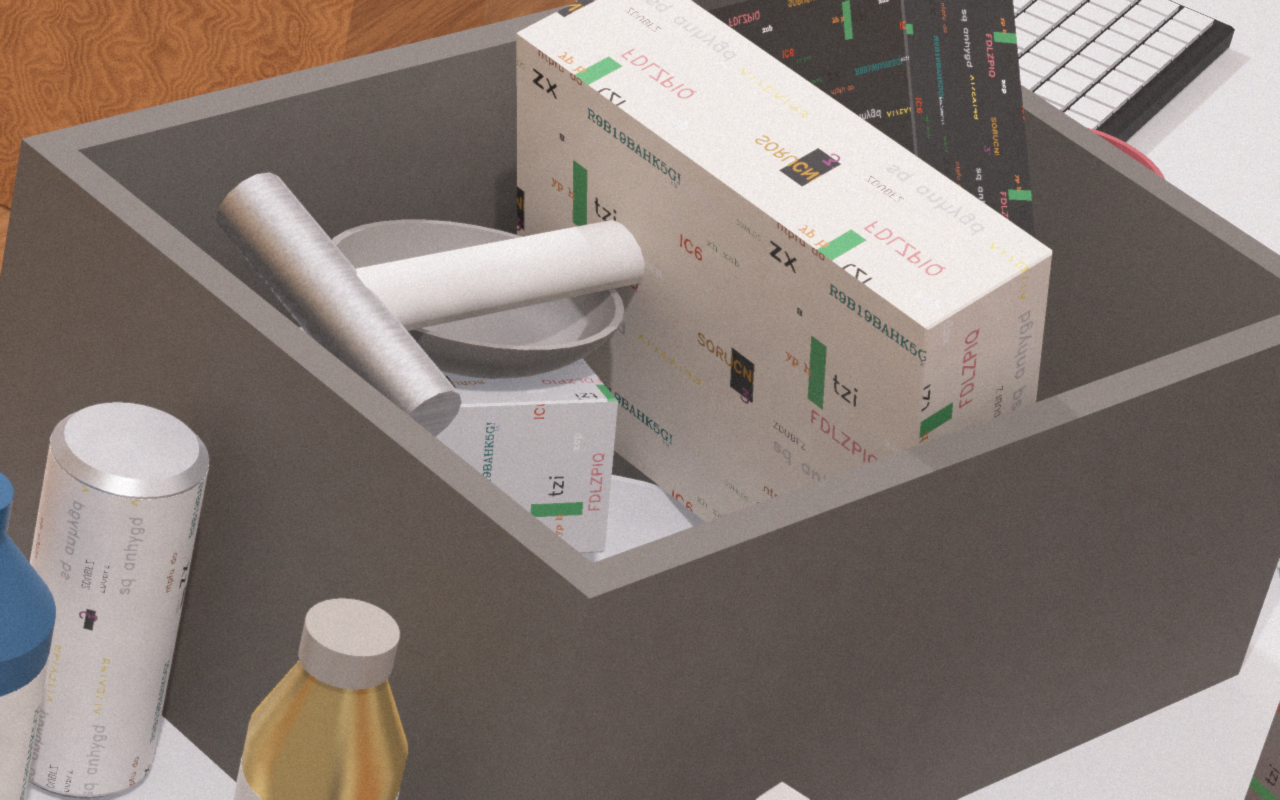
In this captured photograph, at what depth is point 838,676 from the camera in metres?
1.50

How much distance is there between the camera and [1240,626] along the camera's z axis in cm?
170.1

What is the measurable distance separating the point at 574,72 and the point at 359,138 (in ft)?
0.35

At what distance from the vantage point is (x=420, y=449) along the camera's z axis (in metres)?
1.42

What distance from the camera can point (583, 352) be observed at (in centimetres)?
155.3

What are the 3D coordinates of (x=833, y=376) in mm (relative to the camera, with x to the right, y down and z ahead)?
(67, -8, 1530)

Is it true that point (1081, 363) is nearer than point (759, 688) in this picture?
No

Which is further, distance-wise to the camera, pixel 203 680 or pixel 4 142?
pixel 4 142

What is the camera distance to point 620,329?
1626mm

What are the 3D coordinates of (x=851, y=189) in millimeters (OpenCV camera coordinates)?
(74, -73, 1526)

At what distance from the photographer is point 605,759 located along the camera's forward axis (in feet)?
4.68

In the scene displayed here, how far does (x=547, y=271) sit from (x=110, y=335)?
156 millimetres

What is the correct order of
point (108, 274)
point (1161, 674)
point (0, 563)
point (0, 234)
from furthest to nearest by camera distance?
point (0, 234) → point (1161, 674) → point (108, 274) → point (0, 563)

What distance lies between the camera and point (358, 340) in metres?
1.48

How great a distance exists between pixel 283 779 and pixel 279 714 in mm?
20

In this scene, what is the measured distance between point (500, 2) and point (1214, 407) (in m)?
1.90

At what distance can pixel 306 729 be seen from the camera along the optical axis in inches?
54.13

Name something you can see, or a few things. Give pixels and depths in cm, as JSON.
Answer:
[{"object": "can", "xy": [112, 589], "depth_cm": 145.5}, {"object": "box", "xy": [766, 258], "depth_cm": 152.9}]
